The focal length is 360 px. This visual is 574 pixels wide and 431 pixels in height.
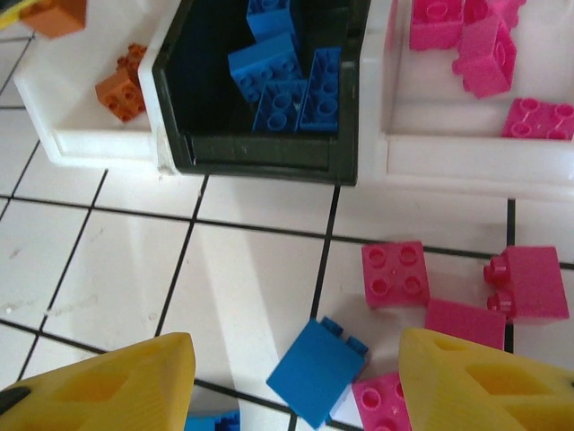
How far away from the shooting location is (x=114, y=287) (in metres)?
0.254

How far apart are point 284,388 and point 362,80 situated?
150 mm

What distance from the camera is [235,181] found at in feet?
0.843

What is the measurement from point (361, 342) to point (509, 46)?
7.62 inches

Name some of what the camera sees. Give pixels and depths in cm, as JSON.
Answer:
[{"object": "black bin", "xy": [260, 153], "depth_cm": 21.2}]

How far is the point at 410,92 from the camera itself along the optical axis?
237 mm

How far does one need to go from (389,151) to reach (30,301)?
284 millimetres

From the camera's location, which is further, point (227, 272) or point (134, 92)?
point (134, 92)

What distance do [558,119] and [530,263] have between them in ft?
0.272

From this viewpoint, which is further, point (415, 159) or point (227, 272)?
point (227, 272)

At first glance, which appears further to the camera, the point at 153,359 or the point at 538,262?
the point at 538,262

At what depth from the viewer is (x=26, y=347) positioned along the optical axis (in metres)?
0.257

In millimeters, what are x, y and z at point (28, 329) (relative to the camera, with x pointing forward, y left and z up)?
(262, 193, -83)

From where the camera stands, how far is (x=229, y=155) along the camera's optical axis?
0.720 ft

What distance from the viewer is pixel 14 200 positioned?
32.0 centimetres

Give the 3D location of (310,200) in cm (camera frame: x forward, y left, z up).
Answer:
(23.4, -1.6, 1.2)

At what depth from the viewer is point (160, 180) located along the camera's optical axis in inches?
10.95

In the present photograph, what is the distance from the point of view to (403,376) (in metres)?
0.090
